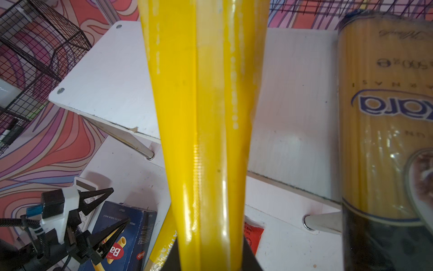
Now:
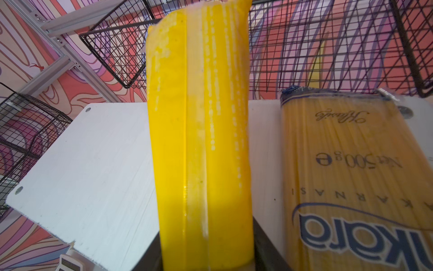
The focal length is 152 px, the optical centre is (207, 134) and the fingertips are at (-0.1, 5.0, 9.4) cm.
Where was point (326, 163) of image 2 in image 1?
[386, 65]
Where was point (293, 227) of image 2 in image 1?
[352, 106]
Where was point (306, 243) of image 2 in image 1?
[365, 112]
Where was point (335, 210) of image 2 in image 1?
[391, 93]
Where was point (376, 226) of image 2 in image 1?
[423, 101]
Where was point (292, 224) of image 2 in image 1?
[350, 105]
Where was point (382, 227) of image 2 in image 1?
[427, 101]
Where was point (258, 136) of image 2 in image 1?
[312, 57]
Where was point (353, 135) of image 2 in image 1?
[411, 47]
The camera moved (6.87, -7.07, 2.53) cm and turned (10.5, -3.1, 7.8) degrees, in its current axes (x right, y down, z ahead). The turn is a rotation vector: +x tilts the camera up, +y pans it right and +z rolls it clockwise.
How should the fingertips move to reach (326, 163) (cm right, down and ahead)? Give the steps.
Match in image 1: (386, 65)
Lens distortion: small
Corrected for the turn = (386, 65) rotated by (-10.5, 3.1, -7.8) degrees = (382, 70)
Shift in y = 70 - 163 = -93 px
Pixels from centre = 70 - 134 = -64 px
Depth = (focal length · move down - pixels from centre · move ahead) / shift = (152 · (-7.07) - (-64) · 2.53) / (-93) = (-1074.64 - (-161.92)) / (-93) = -912.72 / (-93) = 9.8 cm
Right of the camera ≈ 7.7 cm
Down from the camera ≈ 1.7 cm
From the fingertips = (right, down, depth) - fingertips = (7.7, 1.7, 9.8) - (-0.1, 5.0, 9.4) = (7.8, -3.3, 0.4) cm
Between the fingers? no
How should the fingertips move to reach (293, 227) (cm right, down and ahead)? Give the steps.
Match in image 1: (352, 106)
Lens distortion: small
Corrected for the turn = (352, 106) rotated by (-10.5, 3.1, -7.8) degrees = (360, 113)
Shift in y = 113 - 227 = -114 px
Pixels from centre = 113 - 134 = -21 px
Depth = (focal length · move down - pixels from centre · move ahead) / shift = (152 · (-7.07) - (-21) · 2.53) / (-114) = (-1074.64 - (-53.13)) / (-114) = -1021.51 / (-114) = 9.0 cm
Right of the camera ≈ 5.1 cm
Down from the camera ≈ 5.1 cm
From the fingertips = (right, down, depth) - fingertips = (5.1, 5.1, 9.0) - (-0.1, 5.0, 9.4) = (5.2, 0.1, -0.4) cm
Between the fingers? no
